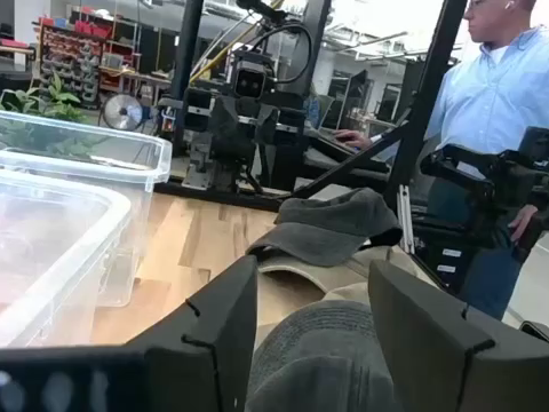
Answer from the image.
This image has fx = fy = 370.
Question: Let me know the depth of the surface at (416,104).
Answer: 721 mm, roughly.

Question: I need the depth offset of the surface at (184,195) relative to the surface at (154,173), please.
Answer: Just about 382 mm.

Question: Checking: how far is the surface at (96,260) from my camera right now?
Answer: Estimated at 196 mm.

Question: What is the direct line distance between the surface at (455,394) and the surface at (416,104)?
Answer: Looks like 742 mm.

Question: Does the surface at (128,329) fall at a range of less than 500 mm from the camera?
Answer: Yes.

Question: Is the surface at (469,323) more distant from the camera than 100 mm?
Answer: No.

